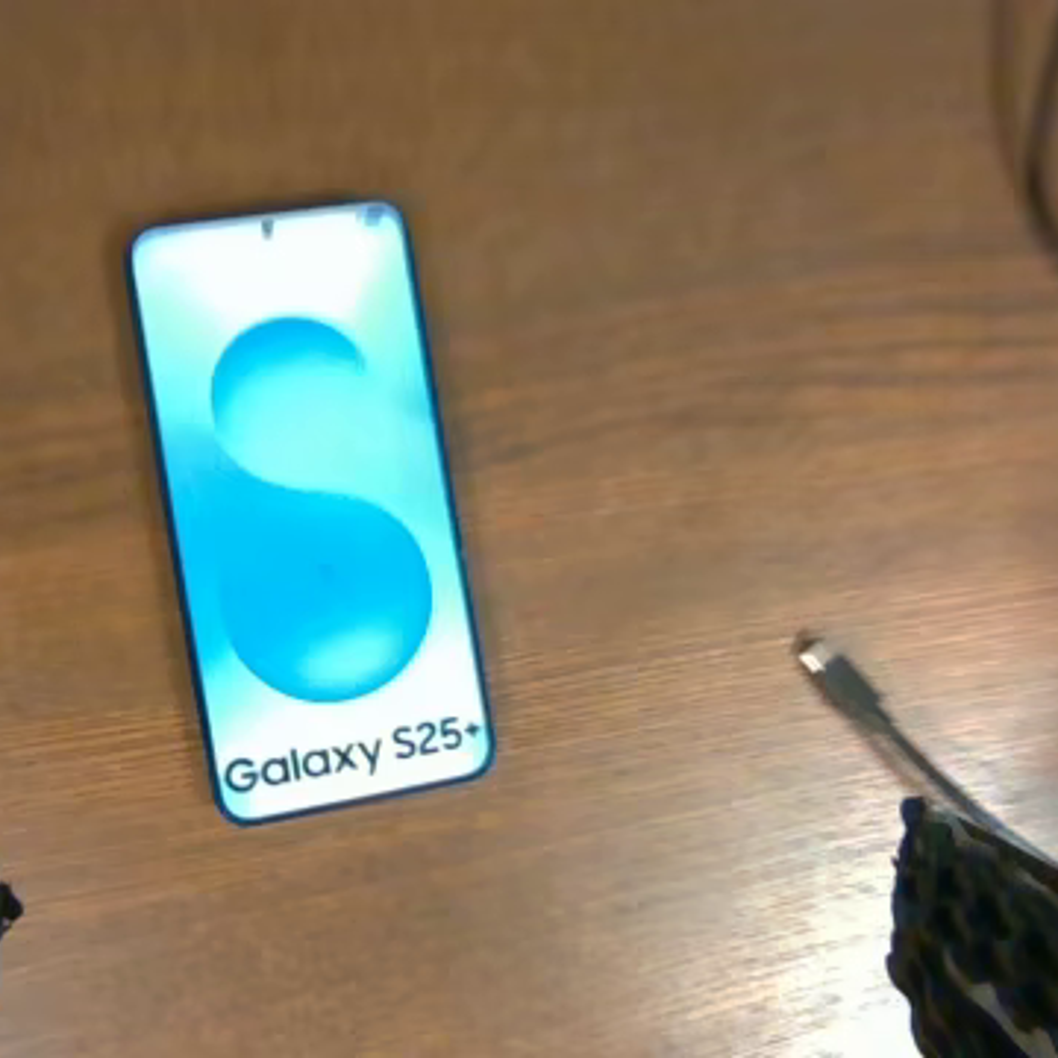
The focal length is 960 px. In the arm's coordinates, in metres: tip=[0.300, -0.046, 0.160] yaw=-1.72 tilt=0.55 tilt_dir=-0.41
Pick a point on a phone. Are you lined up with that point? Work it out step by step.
Phone: pixel (327, 615)
Going straight down, the gripper lands at: (355, 702)
Offset right in the image: about -0.008 m
Offset up in the image: about 0.023 m
Image right, in the arm's axes = (cos(yaw), sin(yaw)) = (cos(-1.72), sin(-1.72)) = (-0.149, -0.989)
Image up, in the arm's axes = (-sin(yaw), cos(yaw)) = (0.989, -0.149)
Move = offset right * image right + offset up * image up = -0.008 * (-0.149, -0.989) + 0.023 * (0.989, -0.149) = (0.024, 0.004) m
Target = tip + move = (0.300, -0.046) + (0.024, 0.004) = (0.324, -0.042) m
Distance to move = sqrt(0.024^2 + 0.004^2) = 0.024 m
Lined up (within 0.02 m)? 0.024 >= 0.02, so no
